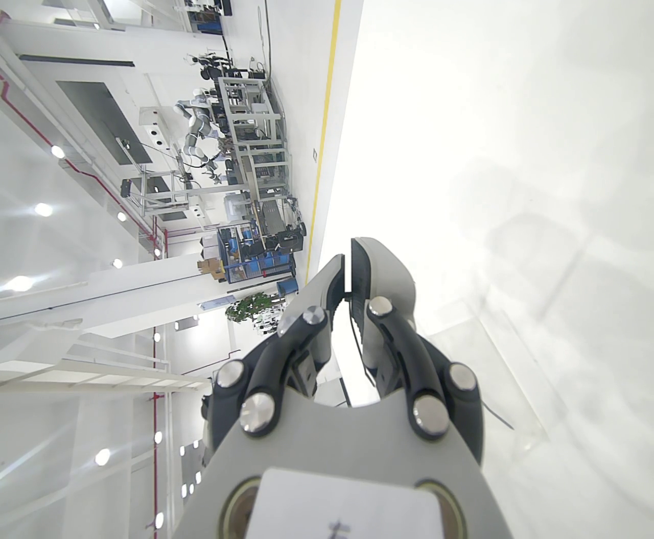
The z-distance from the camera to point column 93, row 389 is 5.37 metres.
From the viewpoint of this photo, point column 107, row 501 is 4.69 metres away.
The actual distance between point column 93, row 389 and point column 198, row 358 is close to 2.14 metres.
